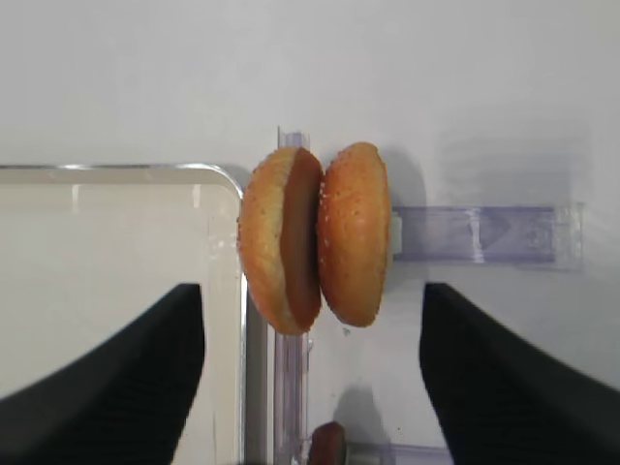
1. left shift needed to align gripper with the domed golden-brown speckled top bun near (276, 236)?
yep
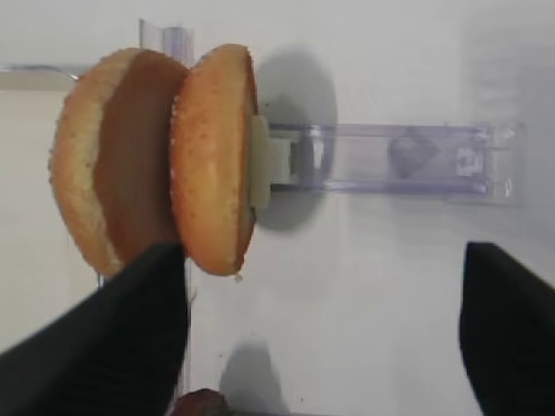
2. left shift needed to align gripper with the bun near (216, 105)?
yep
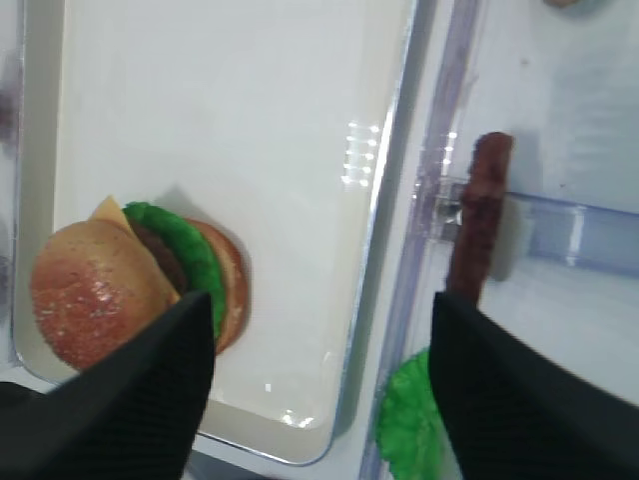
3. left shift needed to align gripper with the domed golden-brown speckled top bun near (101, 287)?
yep
